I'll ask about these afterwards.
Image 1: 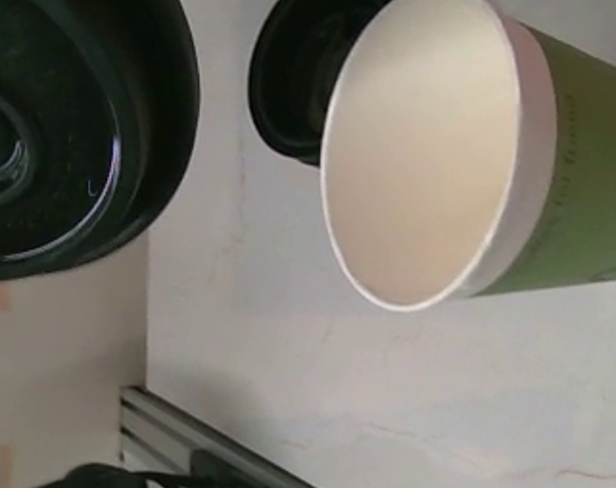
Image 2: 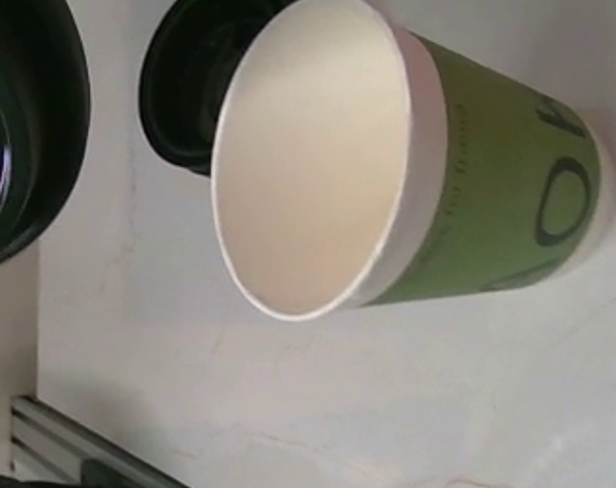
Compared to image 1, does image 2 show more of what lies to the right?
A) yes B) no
A
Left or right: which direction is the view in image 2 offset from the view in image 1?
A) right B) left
A
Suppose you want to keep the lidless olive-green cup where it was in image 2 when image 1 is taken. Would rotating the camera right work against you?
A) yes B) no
B
